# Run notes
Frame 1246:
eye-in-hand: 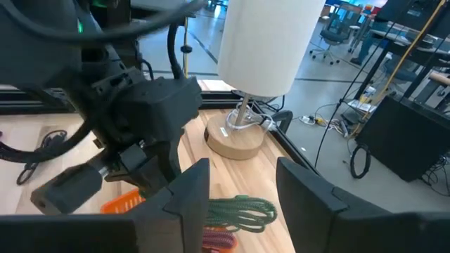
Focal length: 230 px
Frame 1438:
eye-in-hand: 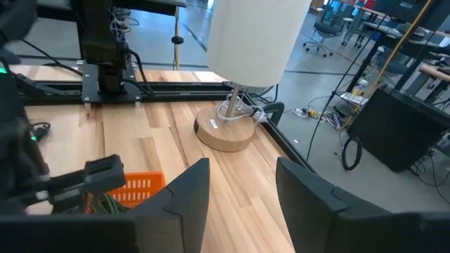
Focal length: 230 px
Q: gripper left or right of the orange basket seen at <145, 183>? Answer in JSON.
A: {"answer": "right"}
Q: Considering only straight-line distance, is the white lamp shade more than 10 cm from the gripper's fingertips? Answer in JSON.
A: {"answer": true}
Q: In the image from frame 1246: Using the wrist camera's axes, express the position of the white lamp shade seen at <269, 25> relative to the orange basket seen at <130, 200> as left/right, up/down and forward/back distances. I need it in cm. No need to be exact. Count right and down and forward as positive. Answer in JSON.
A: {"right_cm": 21, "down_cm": -27, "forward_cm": 1}
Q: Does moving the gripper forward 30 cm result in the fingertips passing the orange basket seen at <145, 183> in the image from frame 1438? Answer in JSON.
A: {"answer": true}
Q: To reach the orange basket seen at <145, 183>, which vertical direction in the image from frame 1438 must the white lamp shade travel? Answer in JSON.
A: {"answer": "down"}
